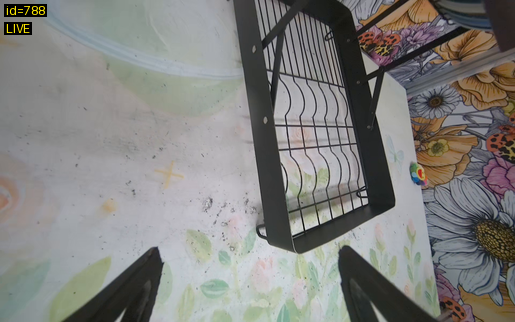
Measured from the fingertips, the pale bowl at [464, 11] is 34.2 centimeters away.
